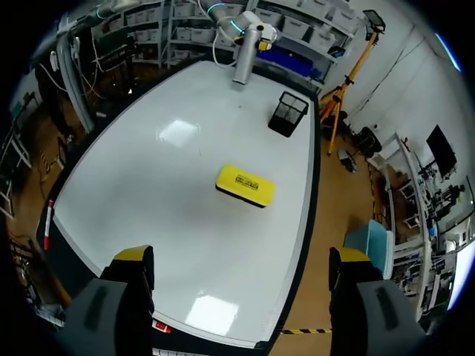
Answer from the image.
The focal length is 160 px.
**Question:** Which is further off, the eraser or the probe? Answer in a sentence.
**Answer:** Ranking the eraser and the probe by depth, the farther comes out as the probe.

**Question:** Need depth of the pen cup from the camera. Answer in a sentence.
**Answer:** The depth of the pen cup is 36cm.

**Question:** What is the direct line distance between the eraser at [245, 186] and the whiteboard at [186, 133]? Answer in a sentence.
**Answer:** The straight-line distance between the eraser and the whiteboard is 20cm.

